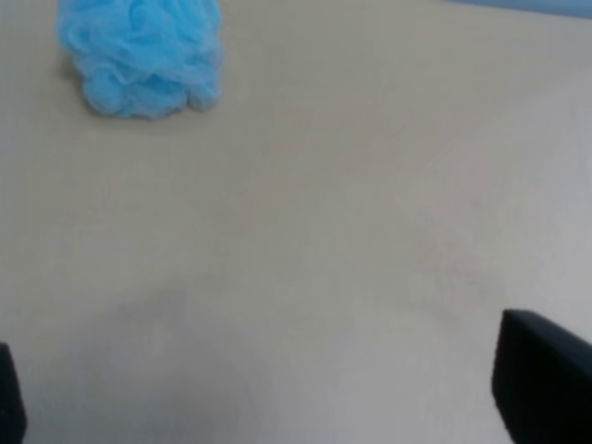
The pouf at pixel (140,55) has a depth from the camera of 456 millimeters.
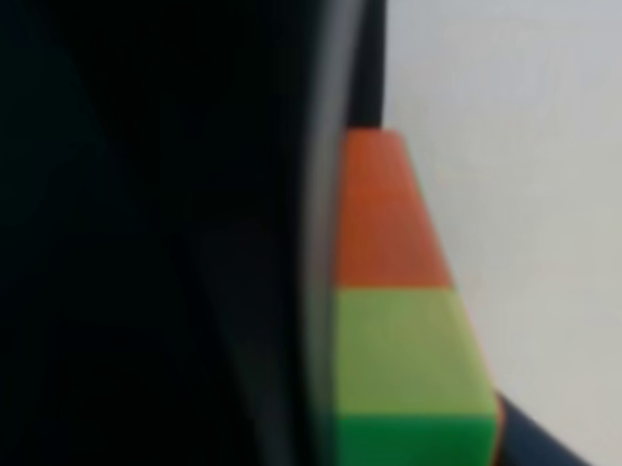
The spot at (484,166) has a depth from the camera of 466 millimeters.
